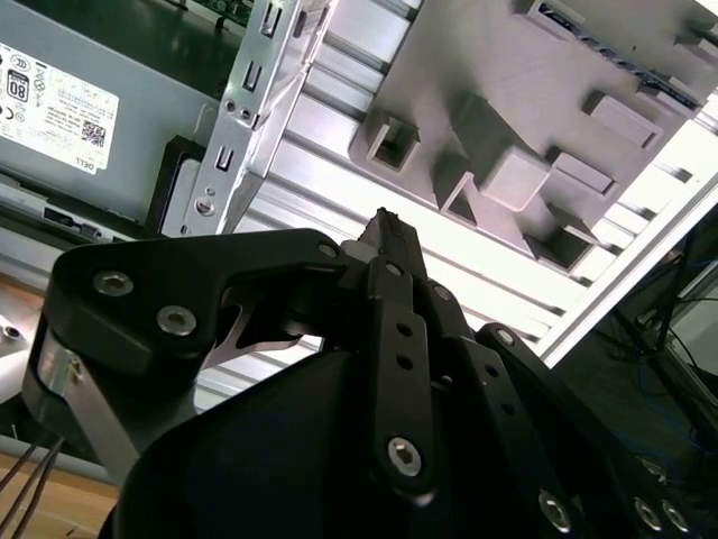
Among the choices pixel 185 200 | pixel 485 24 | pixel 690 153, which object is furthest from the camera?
pixel 690 153

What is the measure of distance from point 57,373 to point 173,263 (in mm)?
27

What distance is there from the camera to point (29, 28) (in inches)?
7.16

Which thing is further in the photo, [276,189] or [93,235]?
[276,189]

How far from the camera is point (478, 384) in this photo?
0.087 metres

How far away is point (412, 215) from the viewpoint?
15.44 inches

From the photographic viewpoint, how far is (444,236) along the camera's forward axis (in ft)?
1.319

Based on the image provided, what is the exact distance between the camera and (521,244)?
396 millimetres

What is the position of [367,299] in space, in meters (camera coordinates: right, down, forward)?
(0.002, 0.008, 0.104)

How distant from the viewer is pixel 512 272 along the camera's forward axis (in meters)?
0.420

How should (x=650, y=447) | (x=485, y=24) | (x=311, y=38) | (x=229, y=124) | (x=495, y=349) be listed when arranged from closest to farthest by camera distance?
(x=495, y=349), (x=229, y=124), (x=311, y=38), (x=485, y=24), (x=650, y=447)

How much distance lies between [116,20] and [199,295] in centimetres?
21.1

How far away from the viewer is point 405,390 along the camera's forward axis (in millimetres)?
77

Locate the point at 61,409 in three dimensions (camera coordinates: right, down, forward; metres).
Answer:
(-0.055, 0.027, 0.082)

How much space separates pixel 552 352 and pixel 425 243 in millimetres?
191

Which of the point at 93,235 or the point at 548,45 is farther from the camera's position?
the point at 548,45

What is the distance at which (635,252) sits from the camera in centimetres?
40.1

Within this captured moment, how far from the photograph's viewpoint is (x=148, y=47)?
0.209m

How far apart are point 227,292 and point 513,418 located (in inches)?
2.36

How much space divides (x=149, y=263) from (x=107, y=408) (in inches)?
1.06

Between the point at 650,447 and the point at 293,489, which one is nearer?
the point at 293,489

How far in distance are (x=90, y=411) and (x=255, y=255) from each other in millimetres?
43

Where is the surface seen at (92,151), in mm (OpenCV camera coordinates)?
(-125, -55, 208)
